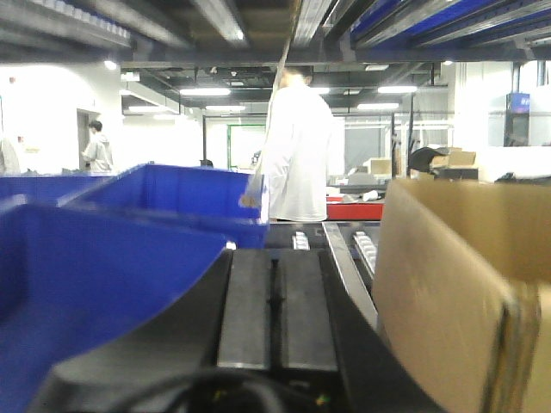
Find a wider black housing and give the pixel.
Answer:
(129, 379)

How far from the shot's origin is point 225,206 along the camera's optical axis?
1.14 metres

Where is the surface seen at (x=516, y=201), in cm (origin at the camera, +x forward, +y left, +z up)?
(61.8, -36.2, -2.1)

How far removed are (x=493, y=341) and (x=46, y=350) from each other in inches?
20.22

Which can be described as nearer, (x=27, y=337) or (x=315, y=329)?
(x=315, y=329)

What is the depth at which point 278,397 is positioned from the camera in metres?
0.07

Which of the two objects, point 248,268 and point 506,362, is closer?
point 248,268

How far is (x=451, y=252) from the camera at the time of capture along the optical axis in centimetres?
34.6

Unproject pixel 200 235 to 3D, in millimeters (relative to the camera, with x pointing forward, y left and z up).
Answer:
(590, 90, -67)

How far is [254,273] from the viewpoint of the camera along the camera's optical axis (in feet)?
0.36

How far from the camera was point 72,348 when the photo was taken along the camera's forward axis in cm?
54.9

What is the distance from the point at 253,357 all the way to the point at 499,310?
0.22 metres

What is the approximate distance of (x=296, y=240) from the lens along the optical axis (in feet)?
3.40

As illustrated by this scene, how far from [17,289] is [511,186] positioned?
729mm

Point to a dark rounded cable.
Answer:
(203, 375)

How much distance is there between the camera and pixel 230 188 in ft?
3.74

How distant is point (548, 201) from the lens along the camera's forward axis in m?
0.58

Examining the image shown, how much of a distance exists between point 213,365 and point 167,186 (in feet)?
3.60

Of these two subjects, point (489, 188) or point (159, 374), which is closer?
point (159, 374)
